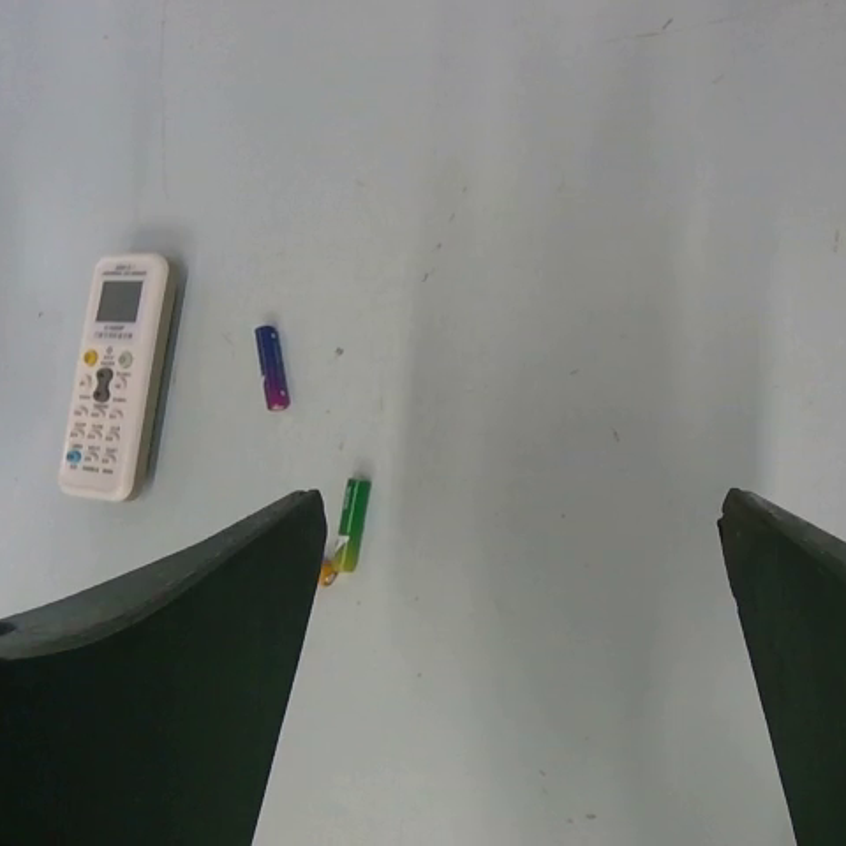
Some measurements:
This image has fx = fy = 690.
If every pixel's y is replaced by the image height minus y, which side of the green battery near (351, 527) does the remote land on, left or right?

left

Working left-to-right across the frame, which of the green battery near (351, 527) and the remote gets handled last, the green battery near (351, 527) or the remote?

the green battery

